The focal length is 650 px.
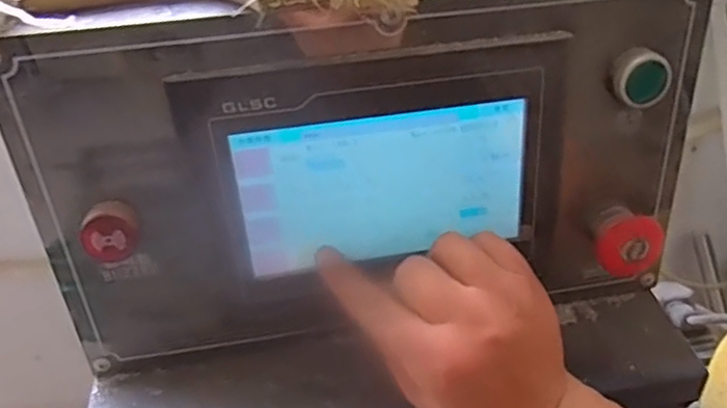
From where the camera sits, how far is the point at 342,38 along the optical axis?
1.024 feet

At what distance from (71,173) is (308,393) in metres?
0.174

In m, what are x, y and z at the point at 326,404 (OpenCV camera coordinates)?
(-0.021, 0.114, 0.367)

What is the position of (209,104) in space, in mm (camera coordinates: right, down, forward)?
(-73, -47, 310)

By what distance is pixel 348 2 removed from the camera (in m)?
0.287

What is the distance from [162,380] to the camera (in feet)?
1.260

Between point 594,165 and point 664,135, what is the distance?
4.3cm

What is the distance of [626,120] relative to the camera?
0.359 meters

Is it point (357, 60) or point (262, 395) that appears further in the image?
point (262, 395)

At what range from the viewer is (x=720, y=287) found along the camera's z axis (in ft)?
3.334

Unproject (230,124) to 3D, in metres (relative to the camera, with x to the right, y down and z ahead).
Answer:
(-0.065, -0.039, 0.318)

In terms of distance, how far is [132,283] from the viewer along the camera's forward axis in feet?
1.186

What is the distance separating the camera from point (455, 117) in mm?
338

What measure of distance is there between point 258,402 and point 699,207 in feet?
2.897

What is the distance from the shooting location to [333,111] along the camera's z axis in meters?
0.324

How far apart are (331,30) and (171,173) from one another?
0.356ft

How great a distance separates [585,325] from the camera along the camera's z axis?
40.3cm

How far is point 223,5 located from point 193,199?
100mm

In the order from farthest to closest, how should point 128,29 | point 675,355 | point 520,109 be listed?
point 675,355, point 520,109, point 128,29

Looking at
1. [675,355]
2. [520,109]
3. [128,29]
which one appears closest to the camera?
[128,29]

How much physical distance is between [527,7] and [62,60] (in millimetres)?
221

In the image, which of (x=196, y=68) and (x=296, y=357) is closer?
(x=196, y=68)
